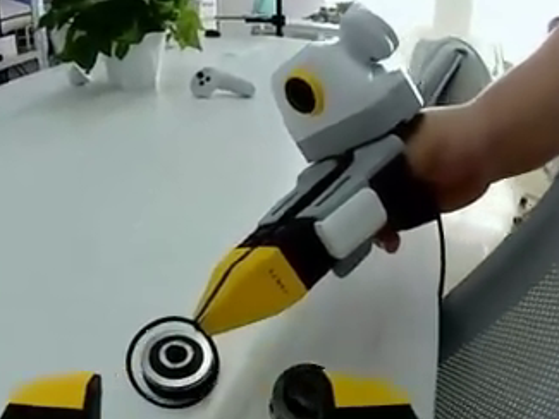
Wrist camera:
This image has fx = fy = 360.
more distant: the spot at pixel (30, 143) or the spot at pixel (208, 407)	the spot at pixel (30, 143)
the ringed wheel located at (174, 363) camera range	18.5 cm
depth of the spot at pixel (193, 378)	17.9 cm
